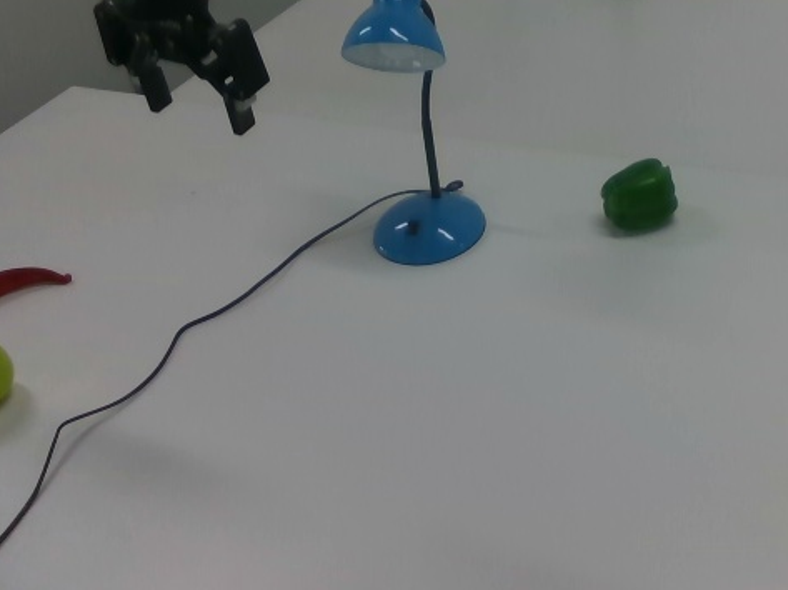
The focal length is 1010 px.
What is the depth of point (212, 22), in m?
0.80
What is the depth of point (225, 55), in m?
0.79
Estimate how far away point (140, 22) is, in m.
0.77
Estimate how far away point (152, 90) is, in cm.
87.4
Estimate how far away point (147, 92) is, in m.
0.87
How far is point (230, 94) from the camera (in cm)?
81.6
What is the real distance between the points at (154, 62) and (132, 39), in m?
0.03
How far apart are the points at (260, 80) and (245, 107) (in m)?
0.03
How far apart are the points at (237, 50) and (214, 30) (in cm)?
2.4
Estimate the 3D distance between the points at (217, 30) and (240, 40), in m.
0.02
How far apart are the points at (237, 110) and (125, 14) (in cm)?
11.5
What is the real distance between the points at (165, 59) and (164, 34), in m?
0.03
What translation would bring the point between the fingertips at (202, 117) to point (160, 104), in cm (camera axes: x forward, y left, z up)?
1.2, 4.0, 1.3
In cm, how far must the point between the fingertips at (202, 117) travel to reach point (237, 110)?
5.7
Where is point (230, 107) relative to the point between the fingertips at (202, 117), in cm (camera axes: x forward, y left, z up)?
-4.6, -3.7, 0.5
